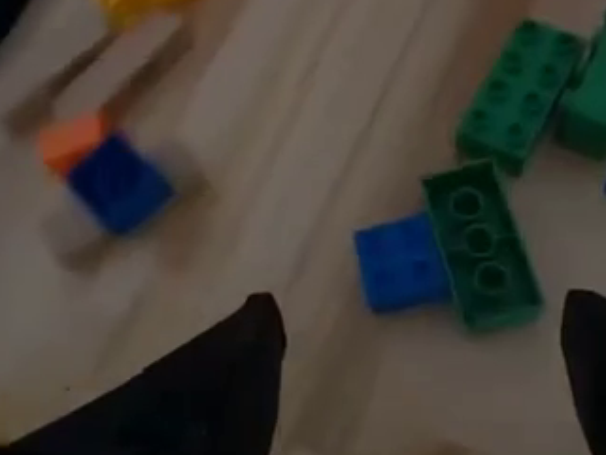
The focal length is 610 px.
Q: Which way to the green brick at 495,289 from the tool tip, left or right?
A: Right.
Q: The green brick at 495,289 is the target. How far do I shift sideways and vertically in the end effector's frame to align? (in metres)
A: 0.035 m right, 0.047 m down.
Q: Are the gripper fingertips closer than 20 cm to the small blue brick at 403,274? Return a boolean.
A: True
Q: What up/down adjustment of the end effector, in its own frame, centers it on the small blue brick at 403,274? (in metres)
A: 0.045 m down.
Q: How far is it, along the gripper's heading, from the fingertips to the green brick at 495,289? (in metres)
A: Approximately 0.112 m.
